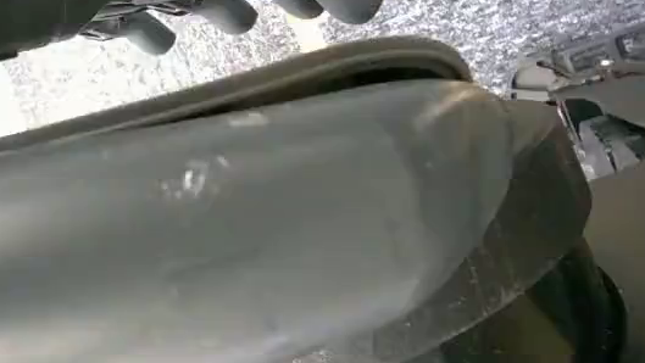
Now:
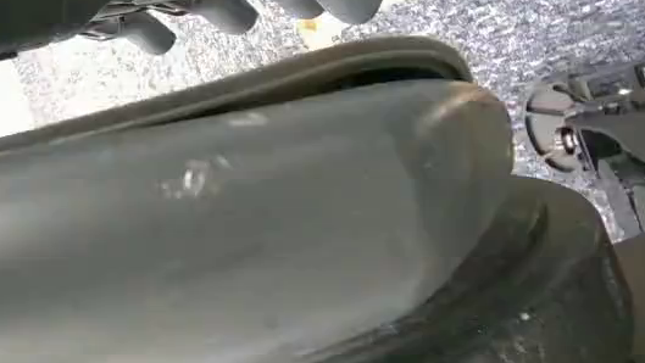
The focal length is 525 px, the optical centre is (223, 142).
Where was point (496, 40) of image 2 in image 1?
[480, 20]
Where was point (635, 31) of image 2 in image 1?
[615, 4]
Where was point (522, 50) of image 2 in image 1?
[506, 28]
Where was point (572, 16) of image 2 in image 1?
out of view
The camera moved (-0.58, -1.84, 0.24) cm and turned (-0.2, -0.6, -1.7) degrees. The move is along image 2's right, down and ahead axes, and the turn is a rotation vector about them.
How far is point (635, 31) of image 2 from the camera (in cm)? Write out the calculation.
In image 1: (615, 4)
Lens distortion: too large to triangulate
Depth ≈ 50.3 cm
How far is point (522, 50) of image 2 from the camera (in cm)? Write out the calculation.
In image 1: (506, 28)
Lens distortion: small
Without the rotation = (506, 28) rotated by (0.2, 0.6, 1.7) degrees = (517, 34)
Parallax in y = 34 - 50 = -16 px
Pixels from centre = 34 - 142 = -108 px
Depth = (focal length * move down - pixels from centre * move ahead) / parallax = (525 * (-1.84) - (-108) * 0.24) / (-16) = (-966 - (-25.92)) / (-16) = -940.08 / (-16) = 58.8 cm
